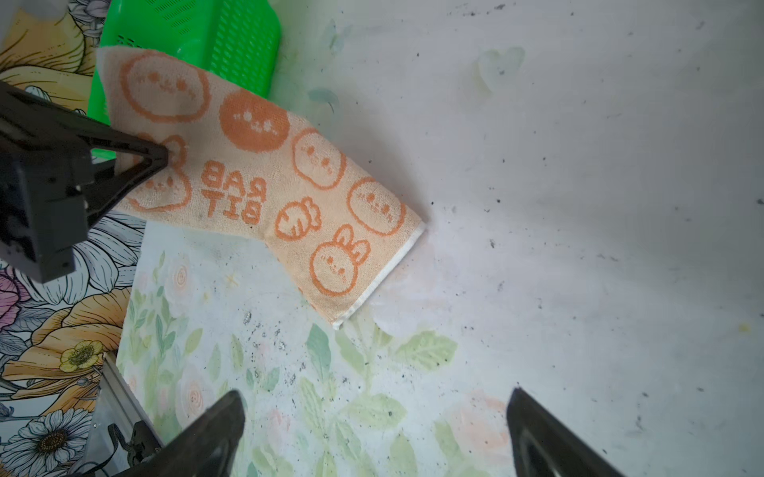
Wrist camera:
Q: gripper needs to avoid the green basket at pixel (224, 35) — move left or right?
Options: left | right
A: right
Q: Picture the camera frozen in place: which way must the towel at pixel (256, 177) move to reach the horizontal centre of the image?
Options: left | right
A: right
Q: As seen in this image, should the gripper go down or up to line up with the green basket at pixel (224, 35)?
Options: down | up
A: up
